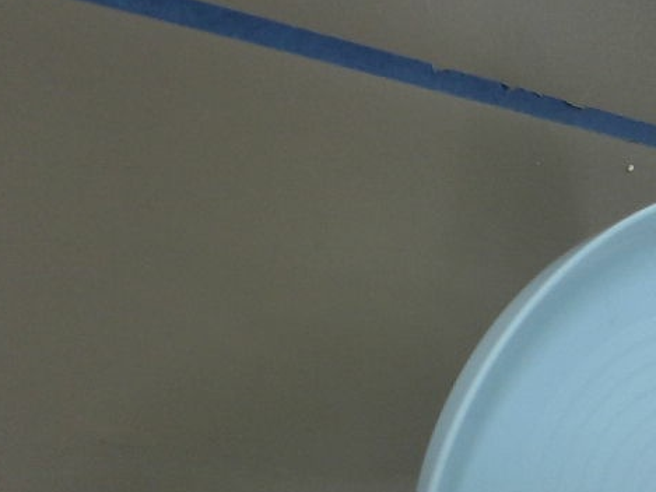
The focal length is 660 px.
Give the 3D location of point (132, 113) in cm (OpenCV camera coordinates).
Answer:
(-6.5, -4.4, 22.4)

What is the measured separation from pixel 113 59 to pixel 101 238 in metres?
0.059

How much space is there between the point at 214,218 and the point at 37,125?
0.209 ft

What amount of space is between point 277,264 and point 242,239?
0.051ft

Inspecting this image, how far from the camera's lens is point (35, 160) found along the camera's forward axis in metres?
0.219

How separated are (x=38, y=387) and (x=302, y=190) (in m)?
0.111

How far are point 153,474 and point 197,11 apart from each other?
0.532 ft

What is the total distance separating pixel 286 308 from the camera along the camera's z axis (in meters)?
0.244

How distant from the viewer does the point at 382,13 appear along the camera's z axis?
0.242 metres

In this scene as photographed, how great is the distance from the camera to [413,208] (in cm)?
25.2

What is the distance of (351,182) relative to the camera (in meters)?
0.245

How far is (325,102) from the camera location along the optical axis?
0.240 m

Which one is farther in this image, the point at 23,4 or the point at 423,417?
the point at 423,417

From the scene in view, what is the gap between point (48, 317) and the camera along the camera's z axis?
22.4cm

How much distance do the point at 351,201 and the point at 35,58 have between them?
115mm

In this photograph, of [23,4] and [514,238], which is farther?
[514,238]

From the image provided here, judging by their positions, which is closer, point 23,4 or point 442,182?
point 23,4

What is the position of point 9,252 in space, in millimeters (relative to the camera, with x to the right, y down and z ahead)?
(-103, 2, 219)

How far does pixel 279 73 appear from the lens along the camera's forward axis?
23.5cm

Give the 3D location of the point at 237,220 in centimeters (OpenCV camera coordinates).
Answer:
(-3.2, -0.9, 23.6)

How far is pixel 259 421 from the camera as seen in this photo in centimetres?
24.5
